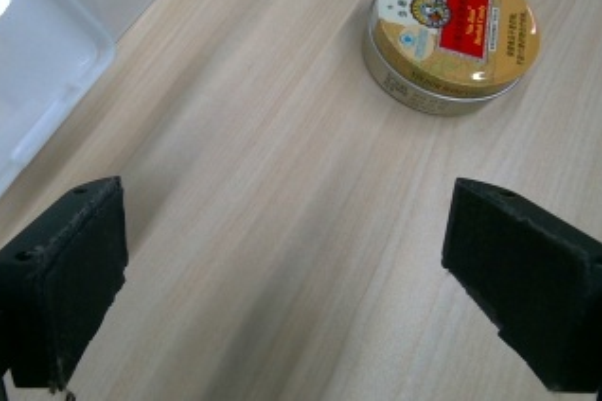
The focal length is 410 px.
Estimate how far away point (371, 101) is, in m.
0.185
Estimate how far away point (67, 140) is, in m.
0.170
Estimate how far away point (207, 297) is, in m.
0.150
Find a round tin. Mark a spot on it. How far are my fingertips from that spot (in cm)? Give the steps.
Where the fingertips would meet: at (285, 201), depth ≈ 11.4 cm
Round tin: at (451, 34), depth ≈ 17.0 cm
Forward = object depth - fingertip depth = 17.0 - 11.4 = 5.6 cm
Right of the fingertips ≈ 7.4 cm
Down from the fingertips ≈ -6.5 cm
Total distance = √(forward² + right² + down²) = √(5.6² + 7.4² + (-6.5)²) = 11.3 cm
